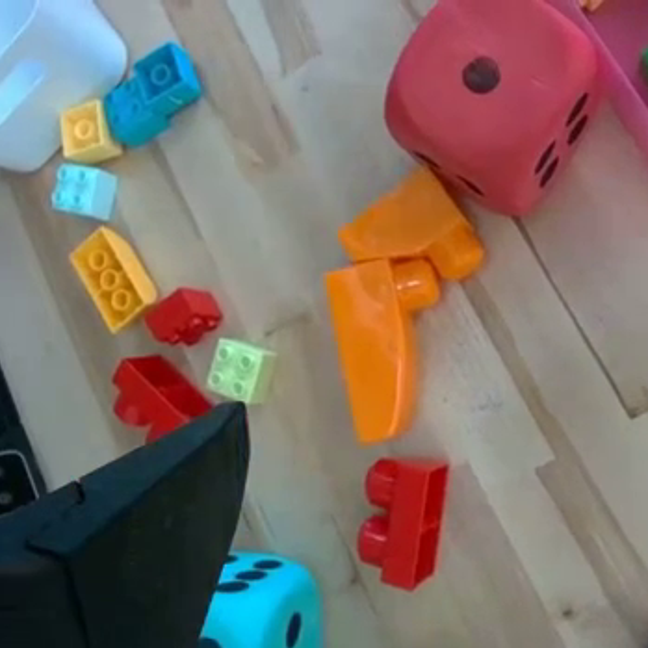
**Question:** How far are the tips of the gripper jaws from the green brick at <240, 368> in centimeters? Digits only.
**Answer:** 27.2

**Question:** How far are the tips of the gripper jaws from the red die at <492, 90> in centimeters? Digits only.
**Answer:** 20.3

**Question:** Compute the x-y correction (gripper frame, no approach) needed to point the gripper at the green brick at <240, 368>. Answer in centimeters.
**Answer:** left 11.2, down 9.0

